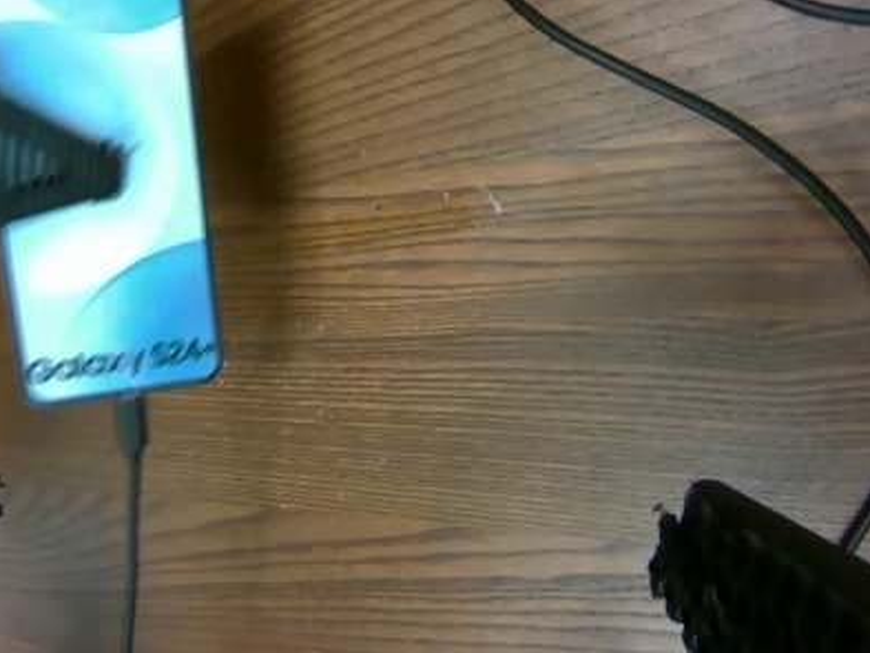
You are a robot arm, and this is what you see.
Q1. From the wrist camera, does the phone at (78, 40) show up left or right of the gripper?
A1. left

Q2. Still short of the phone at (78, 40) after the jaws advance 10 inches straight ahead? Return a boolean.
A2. false

